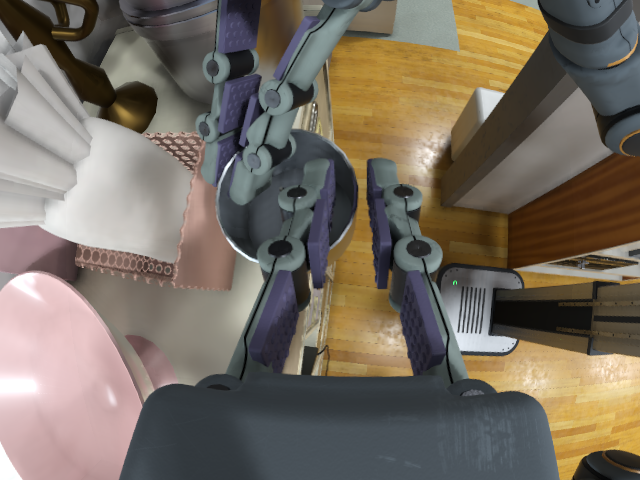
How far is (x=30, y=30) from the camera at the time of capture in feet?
0.519

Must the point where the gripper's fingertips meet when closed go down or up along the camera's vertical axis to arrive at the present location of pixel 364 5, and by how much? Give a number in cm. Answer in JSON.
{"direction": "up", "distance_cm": 6.3}

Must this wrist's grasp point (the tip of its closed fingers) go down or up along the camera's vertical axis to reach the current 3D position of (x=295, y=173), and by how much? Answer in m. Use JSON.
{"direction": "up", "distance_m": 0.026}

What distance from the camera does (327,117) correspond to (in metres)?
0.613

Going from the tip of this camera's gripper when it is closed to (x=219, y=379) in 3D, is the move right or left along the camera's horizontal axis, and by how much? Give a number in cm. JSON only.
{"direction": "left", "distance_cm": 3.6}

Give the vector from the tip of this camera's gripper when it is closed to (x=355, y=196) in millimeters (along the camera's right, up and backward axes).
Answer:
(4, 3, -13)

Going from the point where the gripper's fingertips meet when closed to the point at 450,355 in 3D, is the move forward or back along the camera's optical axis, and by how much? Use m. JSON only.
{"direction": "back", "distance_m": 0.066}

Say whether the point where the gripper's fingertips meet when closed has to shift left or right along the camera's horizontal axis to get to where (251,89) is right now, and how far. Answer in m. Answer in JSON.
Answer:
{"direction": "left", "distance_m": 0.045}

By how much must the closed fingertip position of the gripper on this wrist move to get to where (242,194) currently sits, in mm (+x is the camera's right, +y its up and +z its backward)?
(-52, 5, -18)

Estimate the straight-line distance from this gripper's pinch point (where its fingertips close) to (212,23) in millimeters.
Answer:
202

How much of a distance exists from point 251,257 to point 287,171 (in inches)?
3.19

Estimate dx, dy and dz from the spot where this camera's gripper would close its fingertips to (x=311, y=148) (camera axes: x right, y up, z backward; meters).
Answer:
(-0.018, 0.034, -0.038)

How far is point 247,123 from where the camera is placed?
0.131m

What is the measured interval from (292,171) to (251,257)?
0.267ft

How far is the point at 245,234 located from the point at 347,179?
7.1cm

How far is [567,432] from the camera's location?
1.352 meters

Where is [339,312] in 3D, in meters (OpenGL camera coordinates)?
(0.099, -0.367, -1.609)

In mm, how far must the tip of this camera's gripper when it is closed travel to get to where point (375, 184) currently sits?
16

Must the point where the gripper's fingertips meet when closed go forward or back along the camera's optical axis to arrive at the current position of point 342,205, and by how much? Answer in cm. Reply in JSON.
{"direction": "forward", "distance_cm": 6.5}

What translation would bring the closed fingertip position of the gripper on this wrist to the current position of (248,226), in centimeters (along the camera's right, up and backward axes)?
(-5.9, -0.9, -6.7)
